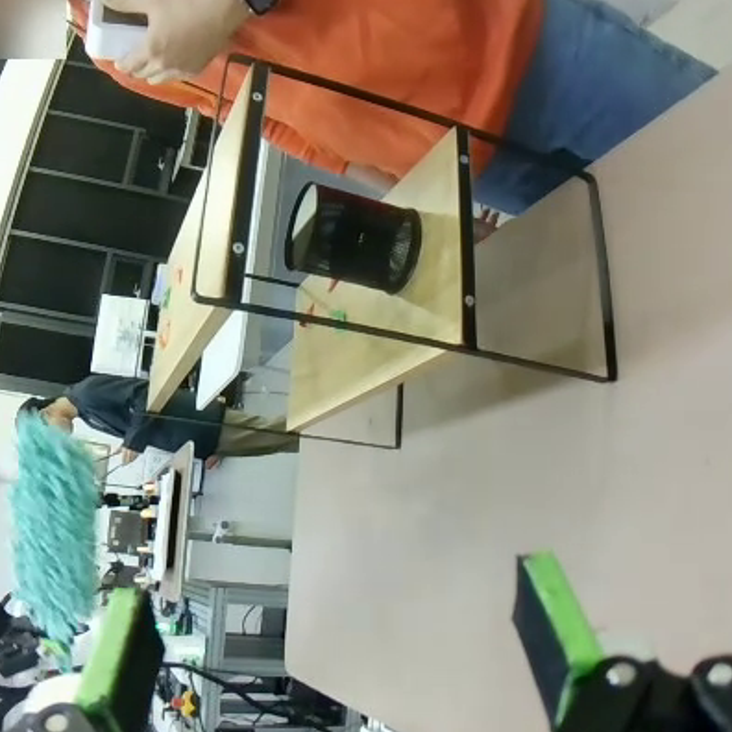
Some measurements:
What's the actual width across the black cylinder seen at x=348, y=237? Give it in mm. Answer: 75 millimeters.
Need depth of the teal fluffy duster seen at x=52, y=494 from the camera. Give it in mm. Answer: 631 millimeters.
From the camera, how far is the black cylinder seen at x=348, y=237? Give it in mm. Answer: 561 millimeters.
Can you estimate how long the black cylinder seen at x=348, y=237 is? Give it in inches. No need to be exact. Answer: 5 inches.
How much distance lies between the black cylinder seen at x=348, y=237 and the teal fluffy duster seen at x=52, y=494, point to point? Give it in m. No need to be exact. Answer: 0.39 meters.
